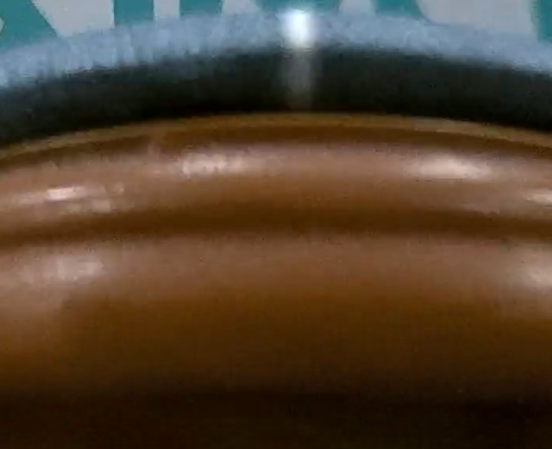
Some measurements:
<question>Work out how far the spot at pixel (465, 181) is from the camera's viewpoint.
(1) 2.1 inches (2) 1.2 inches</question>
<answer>(1) 2.1 inches</answer>
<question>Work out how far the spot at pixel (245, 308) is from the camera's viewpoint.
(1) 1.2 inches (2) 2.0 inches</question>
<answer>(2) 2.0 inches</answer>
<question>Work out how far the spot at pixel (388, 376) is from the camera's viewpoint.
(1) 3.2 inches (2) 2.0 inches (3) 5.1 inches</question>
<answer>(2) 2.0 inches</answer>
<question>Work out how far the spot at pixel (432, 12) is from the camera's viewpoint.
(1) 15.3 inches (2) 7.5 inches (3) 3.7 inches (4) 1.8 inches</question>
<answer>(3) 3.7 inches</answer>
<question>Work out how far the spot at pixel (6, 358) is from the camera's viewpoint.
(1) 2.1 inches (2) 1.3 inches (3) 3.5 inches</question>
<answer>(1) 2.1 inches</answer>
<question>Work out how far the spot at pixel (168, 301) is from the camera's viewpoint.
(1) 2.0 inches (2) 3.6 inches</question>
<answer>(1) 2.0 inches</answer>
